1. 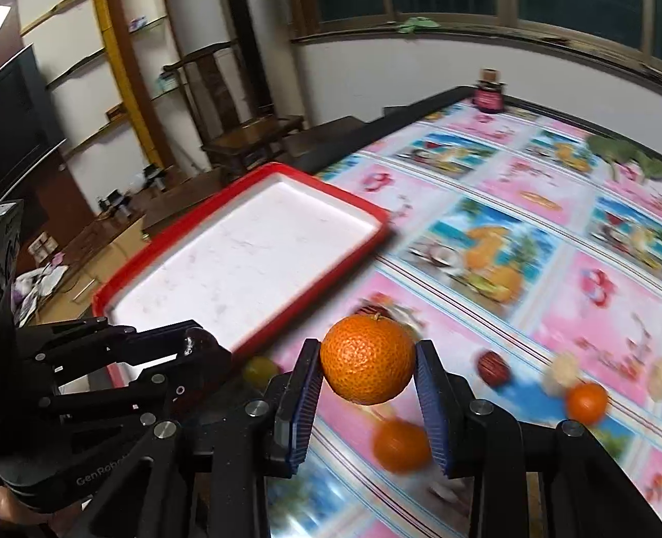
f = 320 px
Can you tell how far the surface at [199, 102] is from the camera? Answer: ~146.1cm.
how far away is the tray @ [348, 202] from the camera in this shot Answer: ~33.8cm.
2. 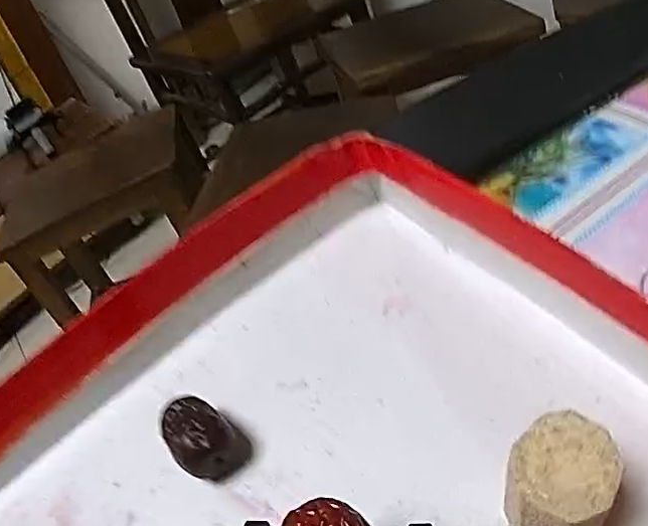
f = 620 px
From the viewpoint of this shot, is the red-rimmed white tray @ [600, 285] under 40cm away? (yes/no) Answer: Yes.
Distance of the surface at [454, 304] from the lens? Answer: ~19.3cm.
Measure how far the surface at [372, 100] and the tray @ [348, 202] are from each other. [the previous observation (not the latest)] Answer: ~160.4cm.
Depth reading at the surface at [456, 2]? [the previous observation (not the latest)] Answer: ~105.1cm.
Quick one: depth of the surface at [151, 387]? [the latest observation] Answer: ~20.1cm.
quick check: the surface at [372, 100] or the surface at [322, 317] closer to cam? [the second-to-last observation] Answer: The surface at [322, 317].
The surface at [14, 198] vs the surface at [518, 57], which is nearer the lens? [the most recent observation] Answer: The surface at [518, 57].
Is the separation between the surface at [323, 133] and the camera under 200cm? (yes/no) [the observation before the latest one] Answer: Yes.
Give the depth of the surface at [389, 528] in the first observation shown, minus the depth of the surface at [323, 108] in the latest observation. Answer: -78.9cm.
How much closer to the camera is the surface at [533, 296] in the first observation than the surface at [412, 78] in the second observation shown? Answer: 76.4cm.
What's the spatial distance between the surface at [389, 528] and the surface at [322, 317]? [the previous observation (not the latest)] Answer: ~17.7cm.
